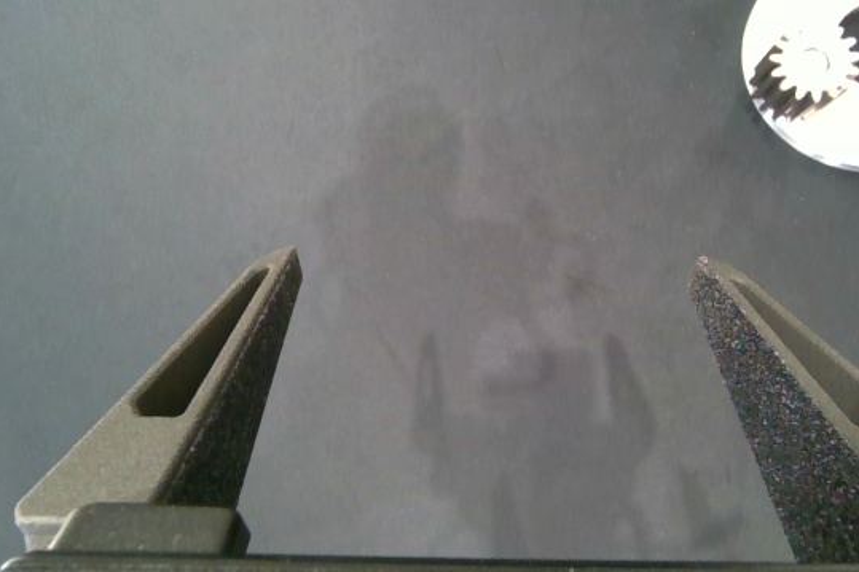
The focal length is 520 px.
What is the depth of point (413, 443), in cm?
29.6
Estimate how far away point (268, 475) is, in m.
0.30
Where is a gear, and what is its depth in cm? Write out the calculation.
Position in the image: (805, 72)
Opposite edges: (778, 44), (832, 98)
Span in the image = √((832 − 778)² + (98 − 44)²) = 76 px
True span ≈ 3.8 cm
Distance = focal length × true span ÷ span in the image = 520 × 3.8 ÷ 76 = 26.0 cm
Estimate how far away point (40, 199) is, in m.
0.34
